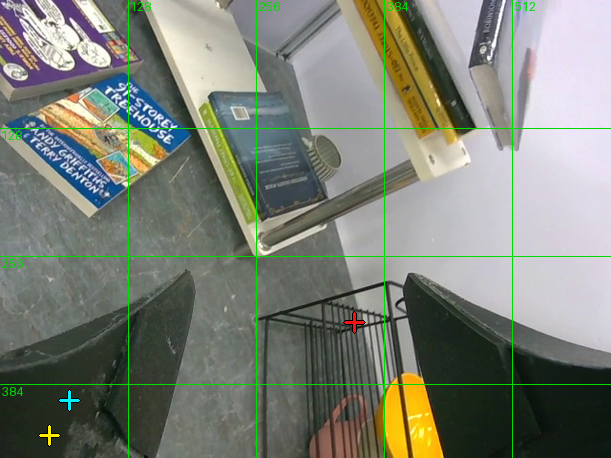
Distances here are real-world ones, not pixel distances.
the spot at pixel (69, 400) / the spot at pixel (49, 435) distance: 0.006 m
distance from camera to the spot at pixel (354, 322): 0.716 m
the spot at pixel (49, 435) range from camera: 0.065 m
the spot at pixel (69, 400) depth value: 0.069 m
